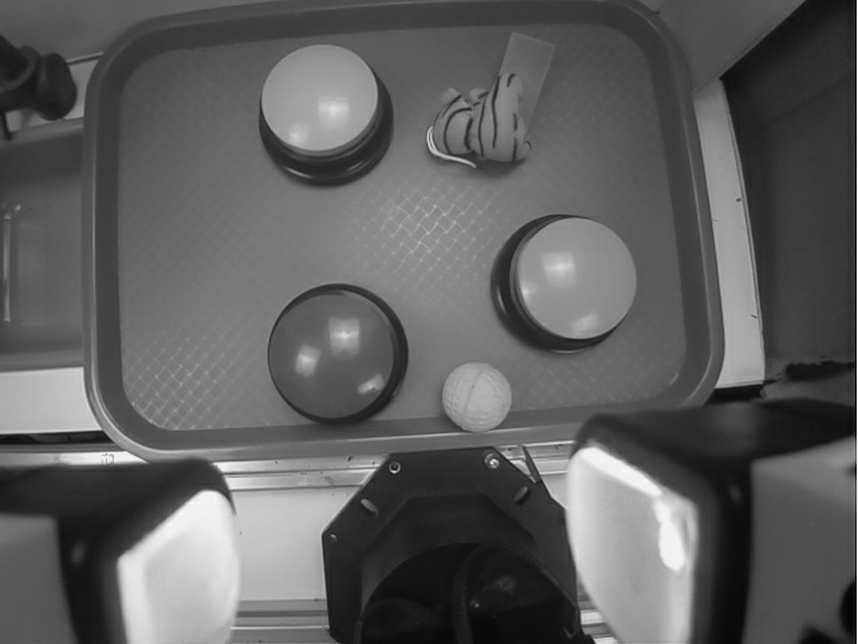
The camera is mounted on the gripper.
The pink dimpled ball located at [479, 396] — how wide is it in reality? I'd put it at 4.1 centimeters.
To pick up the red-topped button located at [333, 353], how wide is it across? I'd put it at 8.1 centimeters.
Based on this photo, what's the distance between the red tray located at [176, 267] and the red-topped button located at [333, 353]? I'd say 13.0 centimeters.
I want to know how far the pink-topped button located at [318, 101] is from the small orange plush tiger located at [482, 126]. Just about 9.9 centimeters.
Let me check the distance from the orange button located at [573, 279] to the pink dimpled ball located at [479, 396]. The distance is about 8.8 centimeters.
